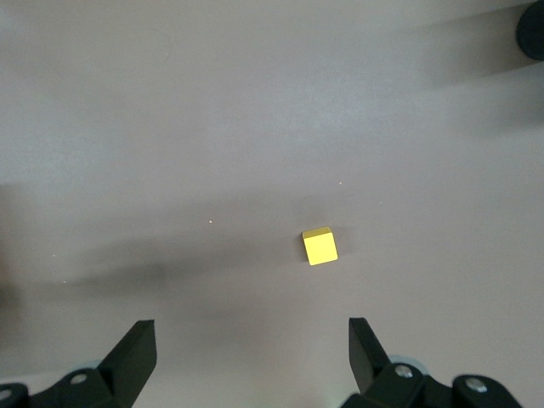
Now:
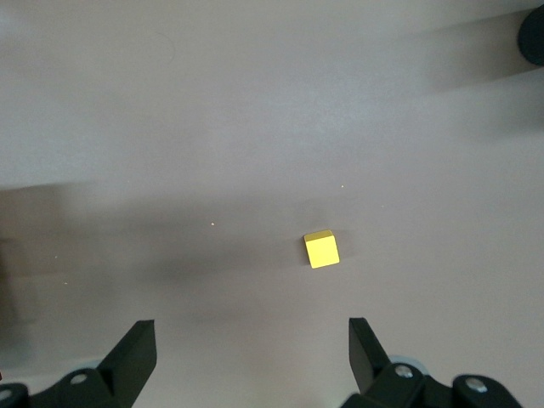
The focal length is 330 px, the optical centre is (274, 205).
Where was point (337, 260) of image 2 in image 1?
[335, 257]
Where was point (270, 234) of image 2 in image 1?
[269, 231]
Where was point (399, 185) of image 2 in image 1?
[398, 182]
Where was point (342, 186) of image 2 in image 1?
[341, 183]
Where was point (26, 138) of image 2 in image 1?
[23, 136]
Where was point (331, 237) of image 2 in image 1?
[330, 234]
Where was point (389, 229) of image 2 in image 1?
[388, 225]
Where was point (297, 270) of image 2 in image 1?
[296, 268]
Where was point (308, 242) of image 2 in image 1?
[306, 239]
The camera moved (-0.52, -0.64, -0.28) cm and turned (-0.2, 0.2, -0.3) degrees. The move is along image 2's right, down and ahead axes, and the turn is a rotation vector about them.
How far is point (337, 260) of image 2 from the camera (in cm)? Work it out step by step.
Same point in image 1: (335, 257)
Lens distortion: small
With the camera's turn undone = (335, 257) rotated by (0.2, -0.2, 0.3) degrees = (334, 256)
Disparity in y = 256 - 260 = -4 px, too small to triangulate
Depth by eye ~ 55.8 cm
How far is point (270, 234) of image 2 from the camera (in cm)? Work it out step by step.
Same point in image 1: (269, 231)
Lens distortion: small
With the camera's turn undone = (269, 231) rotated by (0.2, -0.2, 0.3) degrees = (268, 230)
Disparity in y = 230 - 234 = -4 px, too small to triangulate
Depth by eye ~ 60.4 cm
